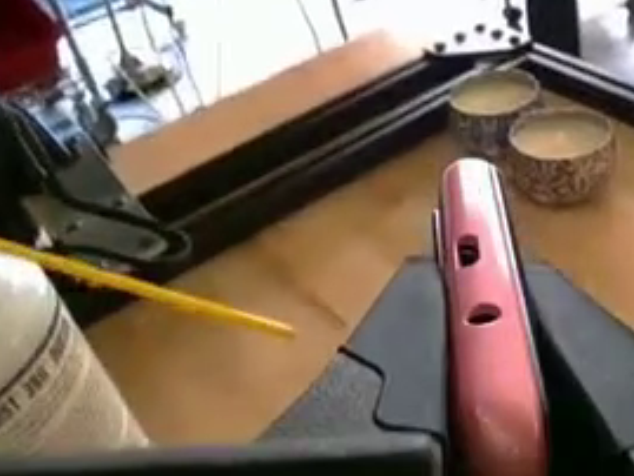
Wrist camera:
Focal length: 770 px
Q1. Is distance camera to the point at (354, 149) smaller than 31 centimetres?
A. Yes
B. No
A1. B. No

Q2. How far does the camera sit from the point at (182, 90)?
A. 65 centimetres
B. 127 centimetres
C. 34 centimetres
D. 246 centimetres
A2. D. 246 centimetres

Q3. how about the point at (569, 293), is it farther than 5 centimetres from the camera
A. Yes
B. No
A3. A. Yes

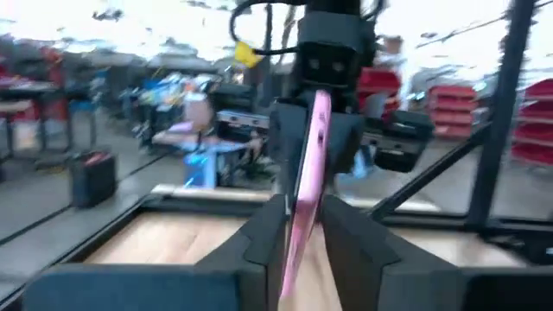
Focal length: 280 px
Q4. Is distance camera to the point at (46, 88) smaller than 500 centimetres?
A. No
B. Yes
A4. B. Yes

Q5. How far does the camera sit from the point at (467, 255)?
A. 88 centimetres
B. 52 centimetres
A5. B. 52 centimetres

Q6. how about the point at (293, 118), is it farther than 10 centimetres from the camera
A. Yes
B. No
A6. A. Yes

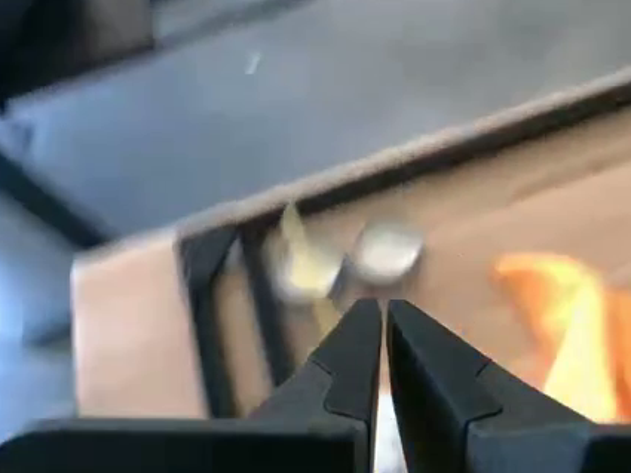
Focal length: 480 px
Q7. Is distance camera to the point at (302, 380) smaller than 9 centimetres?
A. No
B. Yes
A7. B. Yes

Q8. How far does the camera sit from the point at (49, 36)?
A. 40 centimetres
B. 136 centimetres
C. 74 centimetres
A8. C. 74 centimetres

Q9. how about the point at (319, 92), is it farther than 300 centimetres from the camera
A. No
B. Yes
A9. A. No

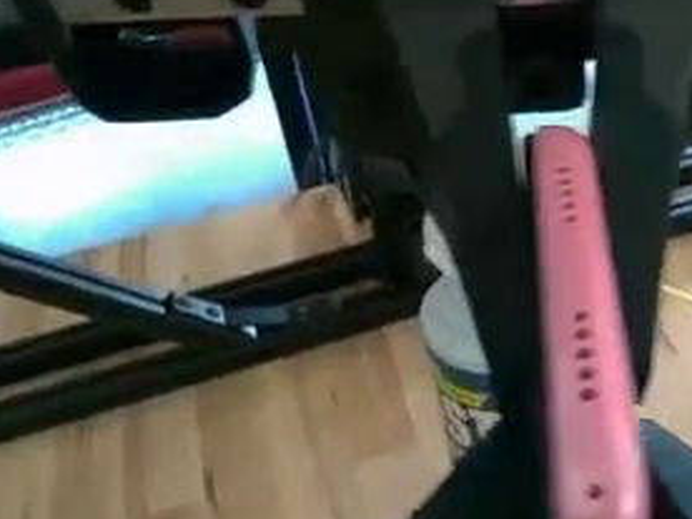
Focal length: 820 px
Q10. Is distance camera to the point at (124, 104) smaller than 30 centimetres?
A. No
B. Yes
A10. B. Yes

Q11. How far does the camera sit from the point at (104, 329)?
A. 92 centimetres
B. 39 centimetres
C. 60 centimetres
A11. C. 60 centimetres

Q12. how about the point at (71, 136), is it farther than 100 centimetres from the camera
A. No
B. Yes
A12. B. Yes

